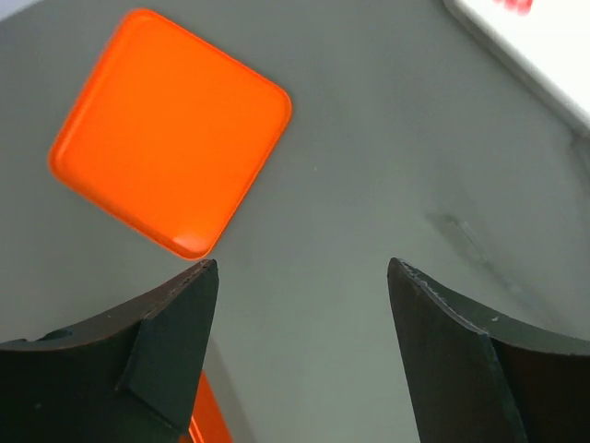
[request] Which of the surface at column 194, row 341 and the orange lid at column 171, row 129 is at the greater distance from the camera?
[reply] The orange lid at column 171, row 129.
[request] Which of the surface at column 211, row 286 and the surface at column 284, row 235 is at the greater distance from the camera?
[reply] The surface at column 284, row 235.
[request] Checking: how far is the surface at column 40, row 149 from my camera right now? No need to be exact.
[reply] 35 cm.
